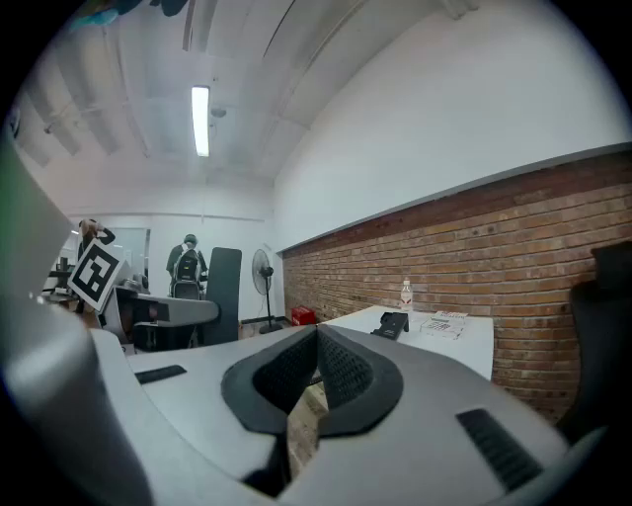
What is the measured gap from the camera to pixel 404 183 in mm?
787

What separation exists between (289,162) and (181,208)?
238.0cm

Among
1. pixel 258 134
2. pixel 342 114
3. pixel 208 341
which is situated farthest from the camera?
pixel 258 134

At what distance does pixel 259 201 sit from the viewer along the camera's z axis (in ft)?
10.227

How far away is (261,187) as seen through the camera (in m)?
3.165

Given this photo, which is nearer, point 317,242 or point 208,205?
point 317,242

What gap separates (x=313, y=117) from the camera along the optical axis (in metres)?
1.701

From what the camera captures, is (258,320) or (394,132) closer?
(394,132)

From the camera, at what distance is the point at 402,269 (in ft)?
3.113

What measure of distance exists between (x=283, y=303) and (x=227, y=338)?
10.184 ft

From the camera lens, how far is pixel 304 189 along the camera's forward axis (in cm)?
193.7

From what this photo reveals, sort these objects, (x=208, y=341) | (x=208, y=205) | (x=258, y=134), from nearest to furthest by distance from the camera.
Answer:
(x=208, y=341) < (x=258, y=134) < (x=208, y=205)

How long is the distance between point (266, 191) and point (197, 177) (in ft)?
5.230

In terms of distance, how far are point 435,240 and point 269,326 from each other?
9.007 feet

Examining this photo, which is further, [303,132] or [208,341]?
[303,132]

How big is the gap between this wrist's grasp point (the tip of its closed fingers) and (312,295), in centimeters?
200.1

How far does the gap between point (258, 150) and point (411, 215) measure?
276.0cm

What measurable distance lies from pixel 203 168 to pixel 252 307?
3176mm

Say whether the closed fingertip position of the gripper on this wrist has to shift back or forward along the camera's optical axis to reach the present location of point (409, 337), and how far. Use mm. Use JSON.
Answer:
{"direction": "forward", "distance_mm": 435}

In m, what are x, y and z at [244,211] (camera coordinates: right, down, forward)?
(-1.544, -0.844, 2.945)

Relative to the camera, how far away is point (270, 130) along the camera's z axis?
6.313 ft

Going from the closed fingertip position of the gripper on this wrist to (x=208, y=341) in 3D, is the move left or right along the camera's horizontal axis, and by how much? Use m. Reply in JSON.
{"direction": "left", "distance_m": 0.135}

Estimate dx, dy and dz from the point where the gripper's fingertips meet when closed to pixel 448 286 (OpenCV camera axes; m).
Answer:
(0.760, 0.144, 0.572)

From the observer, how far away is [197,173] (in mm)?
2532

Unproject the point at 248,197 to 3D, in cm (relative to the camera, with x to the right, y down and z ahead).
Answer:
(-150.9, -119.9, 301.5)

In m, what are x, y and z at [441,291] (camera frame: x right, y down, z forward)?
(0.732, 0.231, 0.710)

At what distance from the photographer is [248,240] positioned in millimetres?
2926
